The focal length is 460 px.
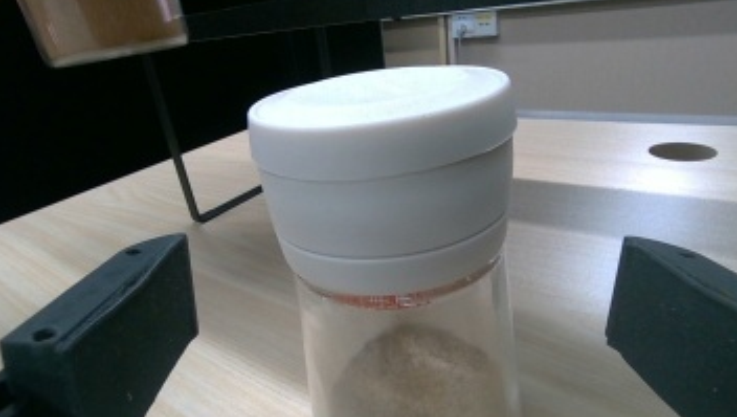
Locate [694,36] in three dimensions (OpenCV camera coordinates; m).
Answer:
(0.945, -0.498, 1.343)

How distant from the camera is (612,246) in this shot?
0.29 metres

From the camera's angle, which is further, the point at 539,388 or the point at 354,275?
the point at 539,388

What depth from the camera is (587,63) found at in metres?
1.54

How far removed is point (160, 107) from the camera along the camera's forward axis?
14.87 inches

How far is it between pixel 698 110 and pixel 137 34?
164.9 centimetres

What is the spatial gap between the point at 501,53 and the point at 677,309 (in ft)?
5.79

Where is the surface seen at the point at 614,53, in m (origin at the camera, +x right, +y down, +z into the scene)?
(0.787, -0.495, 1.475)

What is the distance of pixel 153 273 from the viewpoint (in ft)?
0.26

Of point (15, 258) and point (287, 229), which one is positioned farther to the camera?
point (15, 258)

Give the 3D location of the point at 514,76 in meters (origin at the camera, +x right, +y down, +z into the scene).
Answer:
(0.534, -0.484, 1.693)

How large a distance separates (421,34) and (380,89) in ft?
5.96

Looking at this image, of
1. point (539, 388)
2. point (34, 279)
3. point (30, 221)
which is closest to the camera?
point (539, 388)

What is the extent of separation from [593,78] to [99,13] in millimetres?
1638

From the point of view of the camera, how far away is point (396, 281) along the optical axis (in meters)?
0.09

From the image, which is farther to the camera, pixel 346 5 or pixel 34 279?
pixel 34 279

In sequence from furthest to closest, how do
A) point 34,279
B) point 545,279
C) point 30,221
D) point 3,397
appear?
1. point 30,221
2. point 34,279
3. point 545,279
4. point 3,397

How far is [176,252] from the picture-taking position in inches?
3.40

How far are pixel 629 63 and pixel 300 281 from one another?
1.67m

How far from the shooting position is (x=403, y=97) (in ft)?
0.30

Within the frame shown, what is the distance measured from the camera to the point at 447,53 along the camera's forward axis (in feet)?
5.69

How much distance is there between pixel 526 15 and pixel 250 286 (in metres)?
1.59

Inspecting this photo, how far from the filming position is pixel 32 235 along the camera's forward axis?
17.10 inches
